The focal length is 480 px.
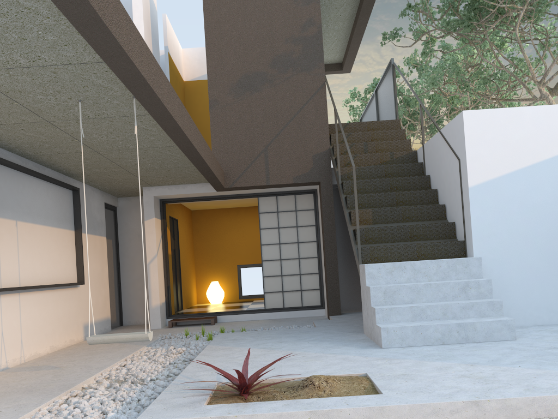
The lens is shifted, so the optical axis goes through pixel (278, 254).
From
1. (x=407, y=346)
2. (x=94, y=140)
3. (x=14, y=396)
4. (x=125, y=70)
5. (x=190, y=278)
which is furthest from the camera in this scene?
(x=190, y=278)

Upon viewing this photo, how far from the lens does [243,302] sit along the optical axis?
10118 millimetres

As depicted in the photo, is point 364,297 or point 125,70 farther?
point 364,297

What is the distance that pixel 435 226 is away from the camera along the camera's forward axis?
5.35 m

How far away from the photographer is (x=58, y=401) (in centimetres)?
331

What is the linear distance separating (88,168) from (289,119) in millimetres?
2923

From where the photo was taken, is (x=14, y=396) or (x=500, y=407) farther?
(x=14, y=396)

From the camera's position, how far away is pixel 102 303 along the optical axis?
285 inches

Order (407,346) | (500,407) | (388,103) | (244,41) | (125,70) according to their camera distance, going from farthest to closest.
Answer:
(388,103) > (244,41) > (407,346) > (125,70) > (500,407)

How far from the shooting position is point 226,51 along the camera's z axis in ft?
23.5

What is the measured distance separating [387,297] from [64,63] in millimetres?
3251

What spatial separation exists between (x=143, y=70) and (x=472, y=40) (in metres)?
6.80

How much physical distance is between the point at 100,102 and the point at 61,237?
2762 mm

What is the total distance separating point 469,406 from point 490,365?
88 cm

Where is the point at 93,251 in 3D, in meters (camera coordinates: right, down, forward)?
(-2.71, -0.06, 7.04)

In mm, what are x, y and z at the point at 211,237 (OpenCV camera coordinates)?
(-1490, -383, 10569)

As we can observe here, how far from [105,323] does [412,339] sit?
4931 millimetres

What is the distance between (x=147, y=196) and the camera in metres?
7.42

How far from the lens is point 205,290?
10.5 meters

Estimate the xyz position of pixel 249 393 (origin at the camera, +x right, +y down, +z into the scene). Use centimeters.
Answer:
(-18, 86, 299)

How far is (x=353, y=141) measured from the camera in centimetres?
712

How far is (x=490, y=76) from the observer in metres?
8.06
